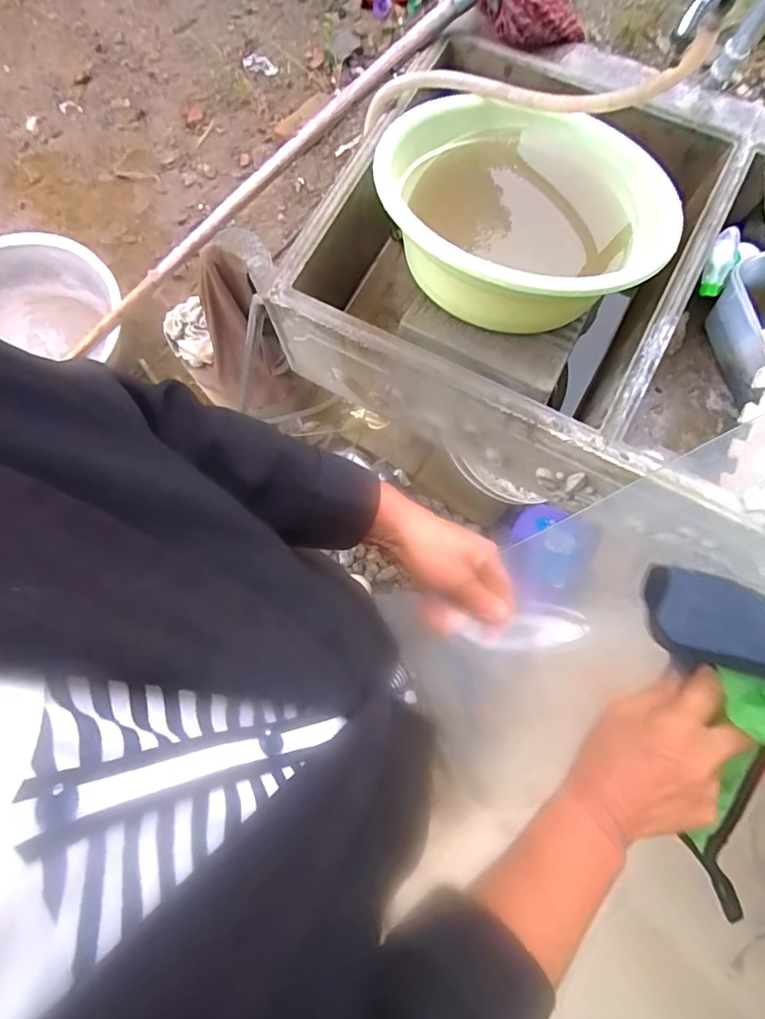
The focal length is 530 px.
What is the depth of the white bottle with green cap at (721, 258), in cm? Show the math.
Edge pixels: (738, 228), (702, 297)
Actual span ≈ 10.8 cm
Apparent span = sqrt((738 - 702)^2 + (297 - 228)^2) = 78 px
Depth = focal length * actual span / apparent span = 530 * 10.8 / 78 = 73.4 cm
